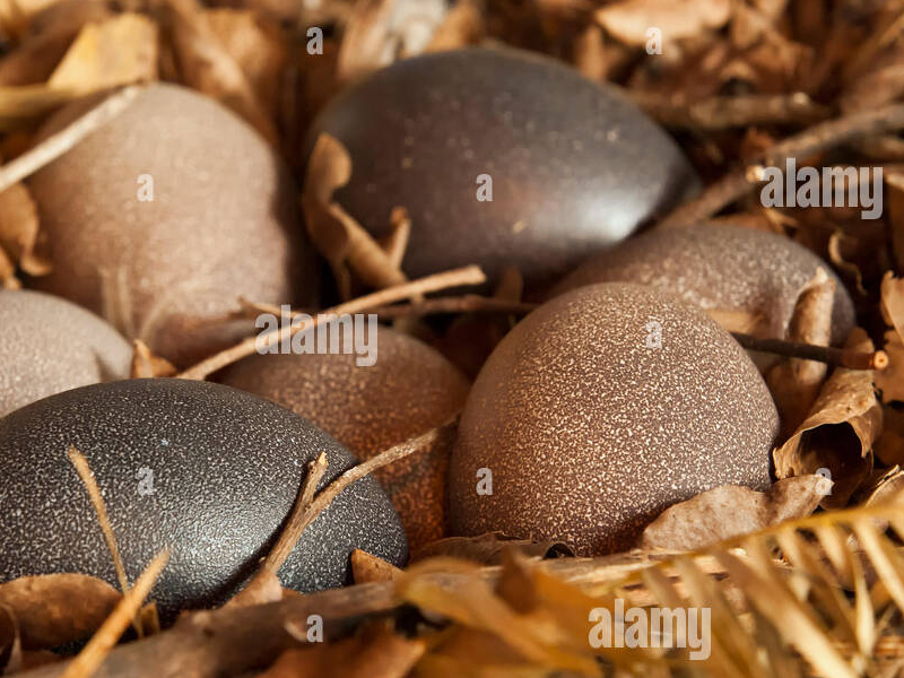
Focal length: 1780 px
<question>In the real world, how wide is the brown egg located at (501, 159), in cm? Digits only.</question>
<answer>7.2</answer>
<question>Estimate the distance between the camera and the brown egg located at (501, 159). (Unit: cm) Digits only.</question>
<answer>56.7</answer>
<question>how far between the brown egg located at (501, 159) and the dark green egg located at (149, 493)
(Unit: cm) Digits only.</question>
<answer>18.8</answer>
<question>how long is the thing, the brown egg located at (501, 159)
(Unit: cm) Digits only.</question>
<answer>12.3</answer>
